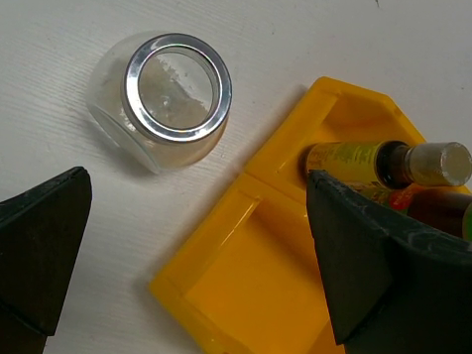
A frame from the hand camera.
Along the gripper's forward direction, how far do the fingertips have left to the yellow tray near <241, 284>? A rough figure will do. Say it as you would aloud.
three centimetres
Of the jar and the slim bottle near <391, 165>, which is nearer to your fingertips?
the jar
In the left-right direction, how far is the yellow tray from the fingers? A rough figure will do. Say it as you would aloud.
right: three centimetres
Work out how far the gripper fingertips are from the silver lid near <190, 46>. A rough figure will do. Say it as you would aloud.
twelve centimetres
